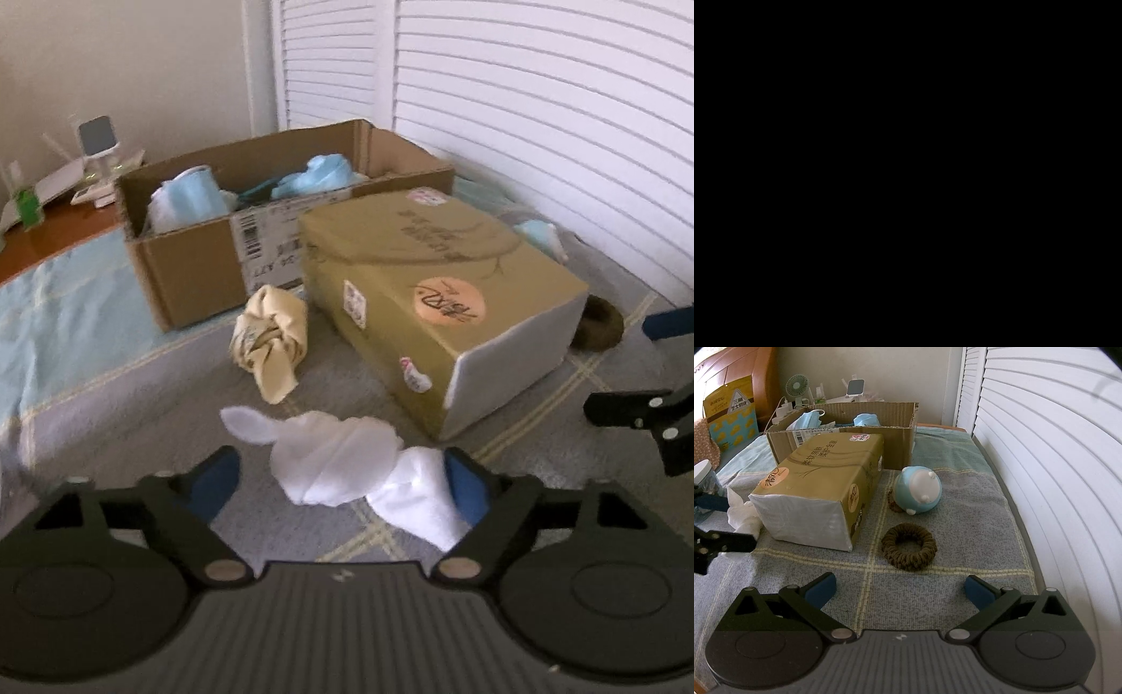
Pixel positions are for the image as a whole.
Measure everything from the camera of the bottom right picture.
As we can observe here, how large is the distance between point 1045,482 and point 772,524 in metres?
0.279

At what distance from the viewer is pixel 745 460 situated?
0.322m

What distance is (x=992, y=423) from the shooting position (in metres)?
0.312

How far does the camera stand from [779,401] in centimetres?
68.4

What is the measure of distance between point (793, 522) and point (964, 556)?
0.151m

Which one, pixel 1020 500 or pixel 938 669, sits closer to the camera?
pixel 938 669

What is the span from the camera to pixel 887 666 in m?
0.044

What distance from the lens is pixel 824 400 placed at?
649mm

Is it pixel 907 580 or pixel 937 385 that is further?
pixel 937 385

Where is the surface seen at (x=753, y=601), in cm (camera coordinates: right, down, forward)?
(-6.3, 3.0, 6.4)

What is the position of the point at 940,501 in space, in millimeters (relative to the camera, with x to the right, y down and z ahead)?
(42, -32, 213)

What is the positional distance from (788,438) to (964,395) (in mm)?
697

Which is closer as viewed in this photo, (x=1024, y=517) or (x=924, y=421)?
(x=1024, y=517)

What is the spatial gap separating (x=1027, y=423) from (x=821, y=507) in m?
0.261

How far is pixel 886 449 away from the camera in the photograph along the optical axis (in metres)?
0.238

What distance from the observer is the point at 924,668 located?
0.043 m

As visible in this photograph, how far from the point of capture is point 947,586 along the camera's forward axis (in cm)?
15.1
